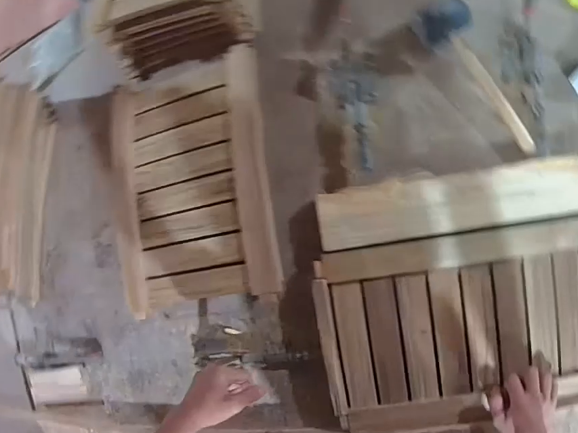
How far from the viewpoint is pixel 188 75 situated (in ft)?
2.455

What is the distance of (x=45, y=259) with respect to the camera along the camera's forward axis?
887mm

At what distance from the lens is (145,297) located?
74.5 centimetres

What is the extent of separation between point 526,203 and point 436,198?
0.141 metres

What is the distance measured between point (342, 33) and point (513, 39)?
297 mm

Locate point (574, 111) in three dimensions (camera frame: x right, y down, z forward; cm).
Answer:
(47.7, -19.6, 58.0)

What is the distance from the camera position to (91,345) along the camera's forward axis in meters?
0.854

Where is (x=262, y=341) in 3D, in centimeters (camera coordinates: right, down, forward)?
(-5.3, 21.6, 71.1)

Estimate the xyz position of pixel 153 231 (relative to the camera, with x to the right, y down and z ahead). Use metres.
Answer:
(-0.249, 0.023, 0.730)

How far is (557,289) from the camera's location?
0.556 meters

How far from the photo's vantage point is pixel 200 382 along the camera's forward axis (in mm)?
525

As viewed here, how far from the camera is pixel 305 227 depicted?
69.1cm

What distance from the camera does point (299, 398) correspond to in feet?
2.242

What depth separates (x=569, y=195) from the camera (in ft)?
1.770
